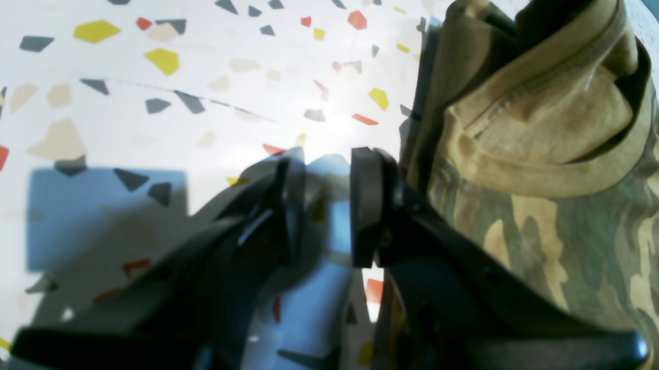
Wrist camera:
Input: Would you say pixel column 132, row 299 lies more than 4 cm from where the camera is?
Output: yes
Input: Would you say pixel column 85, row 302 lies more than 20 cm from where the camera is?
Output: no
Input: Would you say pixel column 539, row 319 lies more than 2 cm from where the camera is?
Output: yes
